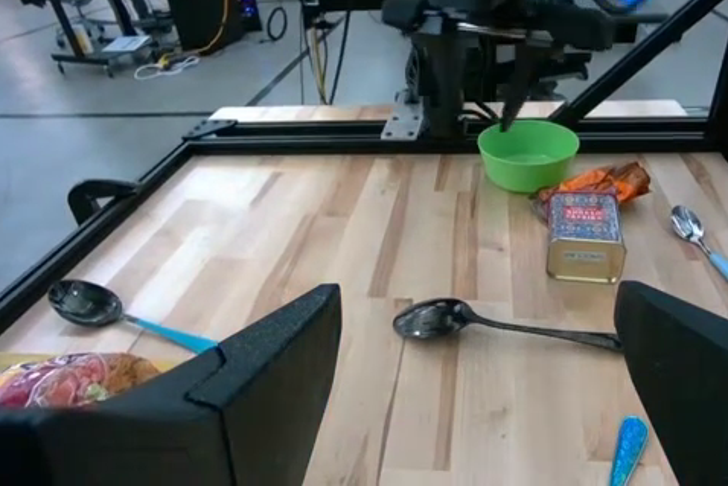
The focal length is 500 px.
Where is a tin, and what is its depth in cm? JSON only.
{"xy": [587, 250], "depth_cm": 42.8}
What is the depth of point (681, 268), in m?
0.453
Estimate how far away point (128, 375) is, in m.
0.278
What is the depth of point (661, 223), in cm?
51.4
